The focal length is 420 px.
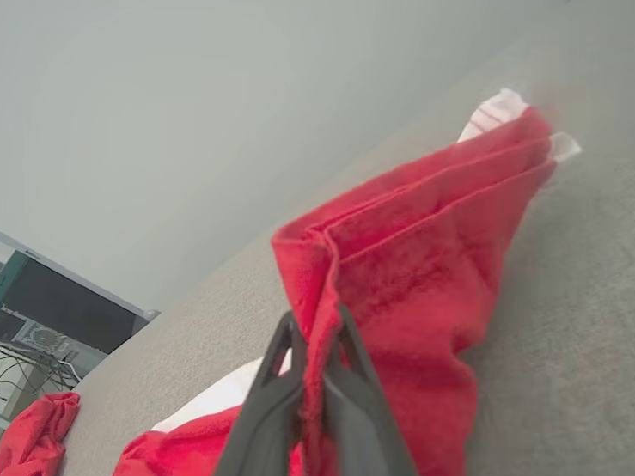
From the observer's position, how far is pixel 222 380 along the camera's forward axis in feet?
0.90

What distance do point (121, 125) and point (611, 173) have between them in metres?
0.65

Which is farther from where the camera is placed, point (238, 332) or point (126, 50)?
point (126, 50)

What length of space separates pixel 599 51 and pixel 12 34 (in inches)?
26.35

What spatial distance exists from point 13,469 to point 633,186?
545mm

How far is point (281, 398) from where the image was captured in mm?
78

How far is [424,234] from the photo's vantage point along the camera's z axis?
0.419ft

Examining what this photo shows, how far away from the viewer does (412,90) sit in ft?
2.04

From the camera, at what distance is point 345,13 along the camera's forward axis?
1.845ft

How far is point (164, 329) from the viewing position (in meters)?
0.45

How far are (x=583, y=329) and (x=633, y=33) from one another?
6.82 inches

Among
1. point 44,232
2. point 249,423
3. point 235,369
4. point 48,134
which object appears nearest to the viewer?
point 249,423

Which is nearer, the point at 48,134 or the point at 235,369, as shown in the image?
the point at 235,369

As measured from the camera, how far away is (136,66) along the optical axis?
604 millimetres

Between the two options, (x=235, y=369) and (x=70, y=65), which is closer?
(x=235, y=369)

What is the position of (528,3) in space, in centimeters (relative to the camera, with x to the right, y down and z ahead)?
(25.9, -28.7, 55.4)

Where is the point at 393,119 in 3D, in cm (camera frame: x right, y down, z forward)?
(11.0, -17.1, 64.7)

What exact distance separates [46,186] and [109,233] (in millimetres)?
128

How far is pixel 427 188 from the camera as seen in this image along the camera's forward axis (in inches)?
5.04

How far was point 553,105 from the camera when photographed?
23.4 centimetres

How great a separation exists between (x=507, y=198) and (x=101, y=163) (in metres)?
0.70

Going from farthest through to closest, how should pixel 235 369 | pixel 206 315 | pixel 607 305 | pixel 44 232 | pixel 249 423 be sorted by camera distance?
1. pixel 44 232
2. pixel 206 315
3. pixel 235 369
4. pixel 607 305
5. pixel 249 423

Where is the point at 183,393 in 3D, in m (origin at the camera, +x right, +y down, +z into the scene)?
(-0.103, 0.119, 0.314)
